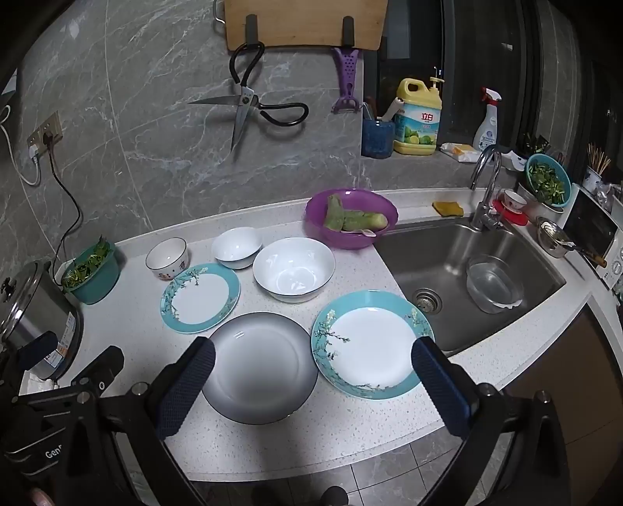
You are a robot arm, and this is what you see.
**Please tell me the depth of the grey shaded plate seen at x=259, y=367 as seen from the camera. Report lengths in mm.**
369mm.

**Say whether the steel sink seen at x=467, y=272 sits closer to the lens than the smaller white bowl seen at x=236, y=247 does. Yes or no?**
No

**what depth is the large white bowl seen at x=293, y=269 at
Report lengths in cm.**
Somewhere near 53.1cm.

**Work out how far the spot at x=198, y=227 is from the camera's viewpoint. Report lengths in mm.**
Close to 596mm.

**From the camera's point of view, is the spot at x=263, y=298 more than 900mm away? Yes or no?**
No

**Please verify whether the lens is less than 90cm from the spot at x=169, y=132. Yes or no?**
Yes

